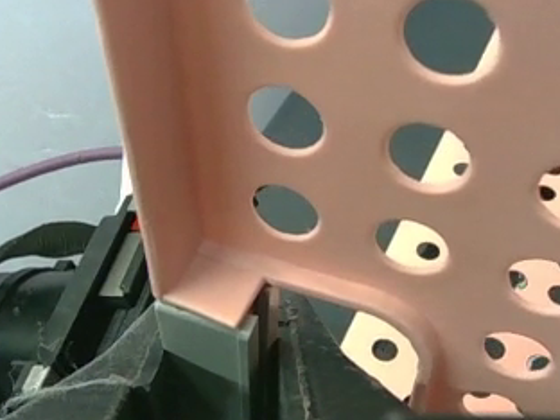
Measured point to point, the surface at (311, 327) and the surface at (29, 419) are 4.8 centimetres apart.
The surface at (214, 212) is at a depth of 11.5 centimetres.
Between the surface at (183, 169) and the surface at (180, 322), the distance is 2.4 centimetres.
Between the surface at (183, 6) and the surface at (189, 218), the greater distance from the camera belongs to the surface at (189, 218).
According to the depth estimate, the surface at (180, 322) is 11.6 centimetres from the camera.
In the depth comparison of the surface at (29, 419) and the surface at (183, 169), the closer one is the surface at (29, 419).
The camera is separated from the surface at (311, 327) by 12.0 centimetres.
